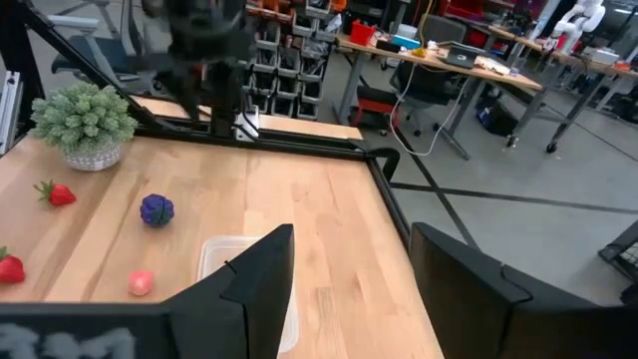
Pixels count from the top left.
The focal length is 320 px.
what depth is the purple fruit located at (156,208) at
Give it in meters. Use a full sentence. From the viewpoint of this photo, the purple fruit located at (156,208) is 0.497 meters away.
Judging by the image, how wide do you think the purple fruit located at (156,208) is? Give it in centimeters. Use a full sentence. Width-wise, the purple fruit located at (156,208) comes in at 4.8 centimeters.
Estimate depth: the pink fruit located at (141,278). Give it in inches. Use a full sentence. Measured from the camera, the pink fruit located at (141,278) is 16.5 inches away.
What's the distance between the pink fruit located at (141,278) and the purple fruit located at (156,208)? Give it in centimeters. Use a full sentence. The distance of the pink fruit located at (141,278) from the purple fruit located at (156,208) is about 11.8 centimeters.
